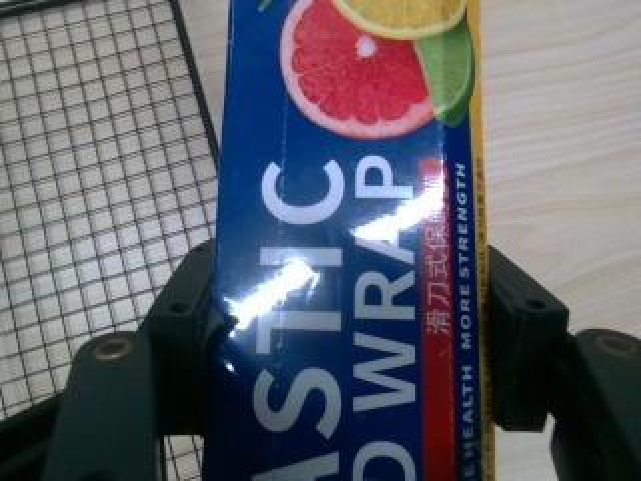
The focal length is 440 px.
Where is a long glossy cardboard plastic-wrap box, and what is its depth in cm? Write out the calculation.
Location: (351, 383)
Edge pixels: (219, 240), (483, 240)
Apparent span = 483 - 219 = 264 px
True span ≈ 4.6 cm
Depth = focal length · true span / apparent span = 440 · 4.6 / 264 = 7.7 cm
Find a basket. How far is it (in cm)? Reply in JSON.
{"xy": [45, 155], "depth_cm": 25.1}
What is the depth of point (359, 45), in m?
0.079
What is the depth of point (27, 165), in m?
0.250
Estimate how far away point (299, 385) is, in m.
0.071
